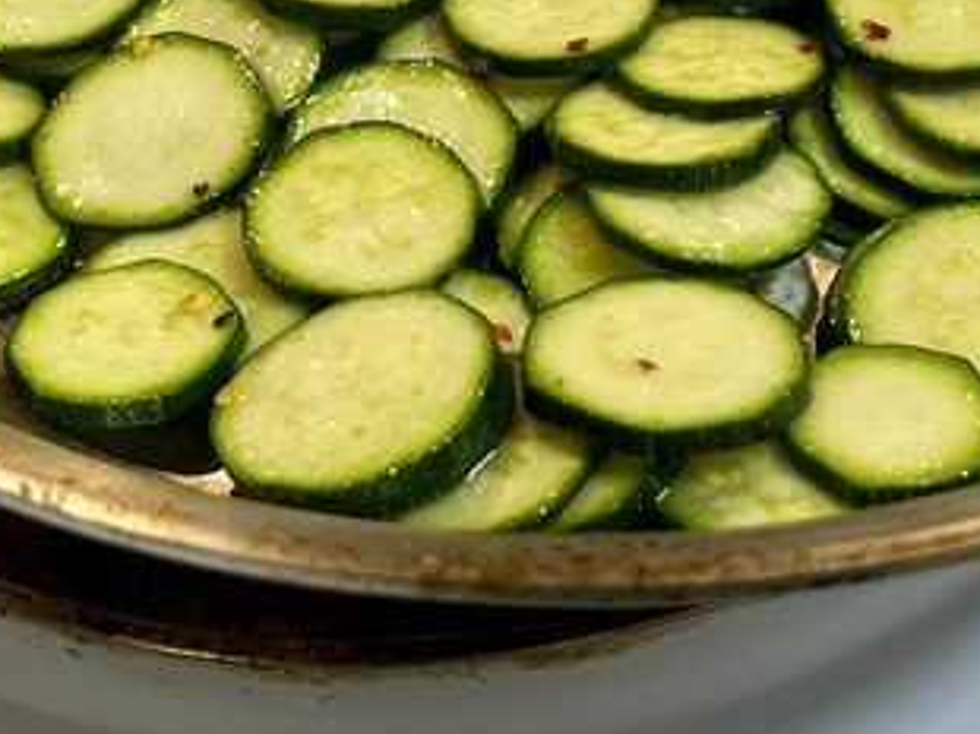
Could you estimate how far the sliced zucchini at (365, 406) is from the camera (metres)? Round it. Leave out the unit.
0.38
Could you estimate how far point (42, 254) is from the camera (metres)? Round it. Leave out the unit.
0.42
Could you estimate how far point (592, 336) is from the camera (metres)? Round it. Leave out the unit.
0.39
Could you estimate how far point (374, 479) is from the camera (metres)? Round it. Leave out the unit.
0.37
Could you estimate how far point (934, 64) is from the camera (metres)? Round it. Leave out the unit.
0.43
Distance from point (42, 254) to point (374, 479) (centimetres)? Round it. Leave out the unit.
8
